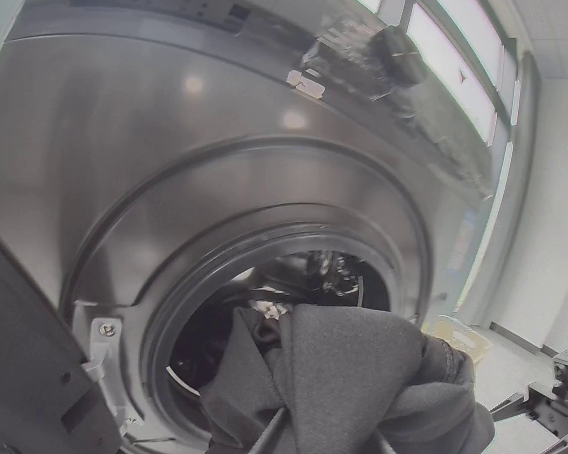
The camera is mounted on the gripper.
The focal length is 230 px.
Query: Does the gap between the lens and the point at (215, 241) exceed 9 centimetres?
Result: Yes.
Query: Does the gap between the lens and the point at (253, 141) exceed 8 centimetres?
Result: Yes.
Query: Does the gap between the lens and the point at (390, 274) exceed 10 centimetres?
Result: Yes.
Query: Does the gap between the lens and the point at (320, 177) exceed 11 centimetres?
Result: Yes.
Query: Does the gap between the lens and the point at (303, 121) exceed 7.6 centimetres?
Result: Yes.
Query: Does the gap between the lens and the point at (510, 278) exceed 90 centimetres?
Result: Yes.
